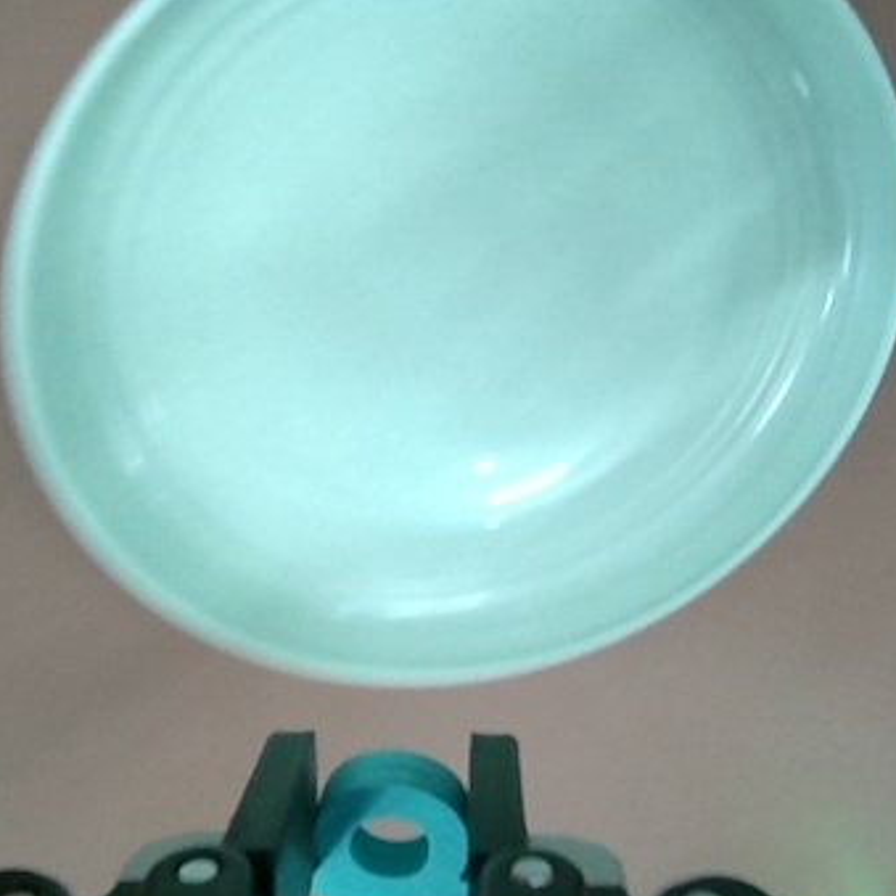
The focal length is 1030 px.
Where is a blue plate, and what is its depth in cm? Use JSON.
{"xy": [466, 228], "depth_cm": 23.0}
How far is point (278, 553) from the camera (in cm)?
26.3
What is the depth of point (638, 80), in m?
0.218
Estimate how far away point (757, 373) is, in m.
0.262
